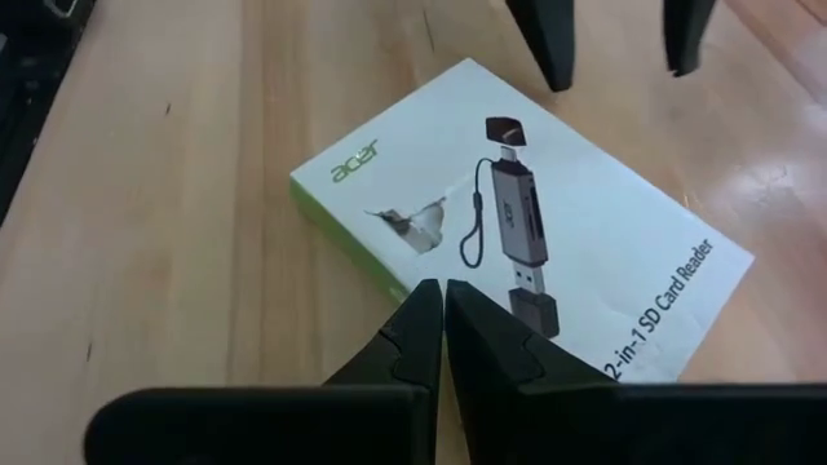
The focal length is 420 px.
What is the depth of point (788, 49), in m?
0.191
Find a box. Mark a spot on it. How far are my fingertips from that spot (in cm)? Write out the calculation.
Where the fingertips would meet: at (452, 301), depth ≈ 10.9 cm
Box: at (638, 275), depth ≈ 11.3 cm
Ahead = object depth - fingertip depth = 11.3 - 10.9 = 0.4 cm
Right of the fingertips ≈ 5.1 cm
Down from the fingertips ≈ -0.6 cm
Distance = √(ahead² + right² + down²) = √(0.4² + 5.1² + (-0.6)²) = 5.2 cm
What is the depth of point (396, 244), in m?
0.117
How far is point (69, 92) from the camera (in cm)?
14.8
